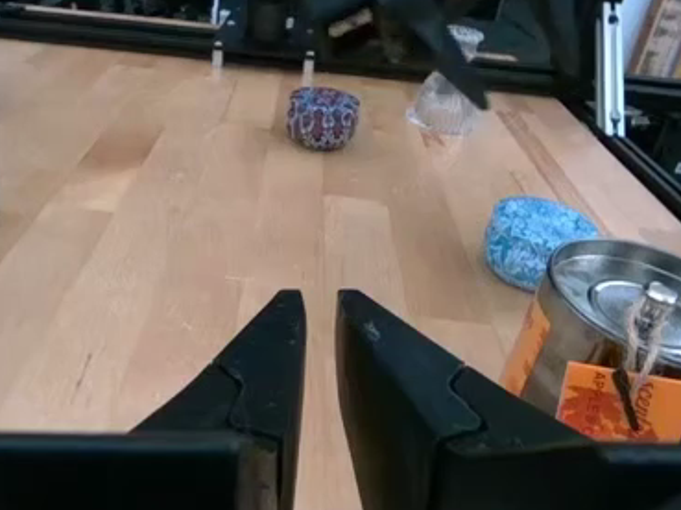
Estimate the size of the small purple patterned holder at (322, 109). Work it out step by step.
Real span ≈ 5.7 cm
Edge pixels: (289, 112), (354, 124)
Span in the image = √((354 − 289)² + (124 − 112)²) = 66 px
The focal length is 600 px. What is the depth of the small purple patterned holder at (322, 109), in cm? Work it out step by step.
Depth = focal length × real span / span in the image = 600 × 5.7 / 66 = 51.8 cm
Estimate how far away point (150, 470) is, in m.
0.035
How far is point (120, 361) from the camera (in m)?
0.294
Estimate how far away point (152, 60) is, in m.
0.719
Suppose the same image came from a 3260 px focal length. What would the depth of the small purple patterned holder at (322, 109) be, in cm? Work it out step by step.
Depth = focal length × real span / span in the image = 3260 × 5.7 / 66 = 281.5 cm
